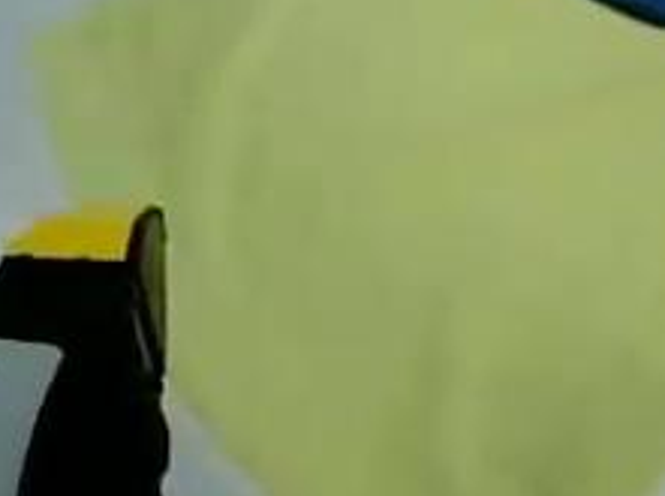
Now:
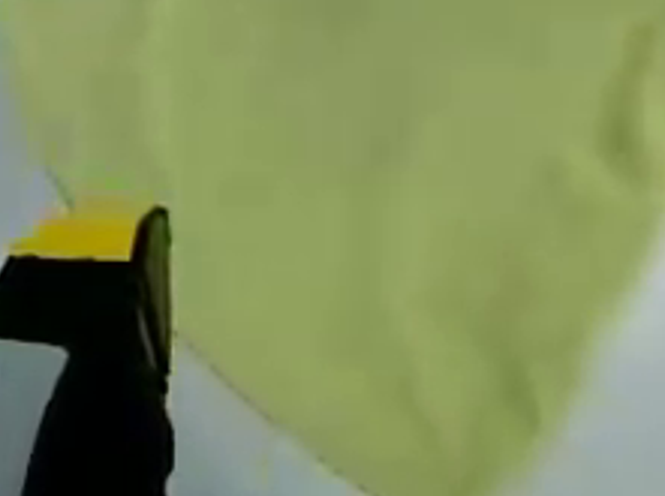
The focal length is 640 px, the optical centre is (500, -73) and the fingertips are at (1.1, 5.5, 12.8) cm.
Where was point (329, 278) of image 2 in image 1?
[380, 405]
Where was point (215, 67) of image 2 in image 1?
[272, 155]
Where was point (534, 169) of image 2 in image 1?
[601, 316]
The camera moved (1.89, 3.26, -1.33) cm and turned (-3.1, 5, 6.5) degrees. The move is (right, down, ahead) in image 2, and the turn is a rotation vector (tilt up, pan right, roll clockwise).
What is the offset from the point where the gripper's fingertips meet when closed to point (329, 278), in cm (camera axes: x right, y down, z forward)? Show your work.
Same point in image 1: (380, 405)
Lens distortion: too large to triangulate
Depth by eye ≈ 16.6 cm
Right of the camera ≈ -5.1 cm
Down from the camera ≈ 10.5 cm
Offset = (right, down, depth) - fingertips = (-5.1, 10.5, 16.6) - (1.1, 5.5, 12.8) = (-6.2, 5.0, 3.8) cm
If I closed now, would that point be between the fingertips? no
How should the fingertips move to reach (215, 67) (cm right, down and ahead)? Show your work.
Same point in image 1: (272, 155)
Lens distortion: too large to triangulate
Depth by eye ≈ 23.7 cm
Right of the camera ≈ -11.6 cm
Down from the camera ≈ 5.7 cm
Offset = (right, down, depth) - fingertips = (-11.6, 5.7, 23.7) - (1.1, 5.5, 12.8) = (-12.7, 0.2, 10.9) cm
If I closed now, would that point be between the fingertips? no
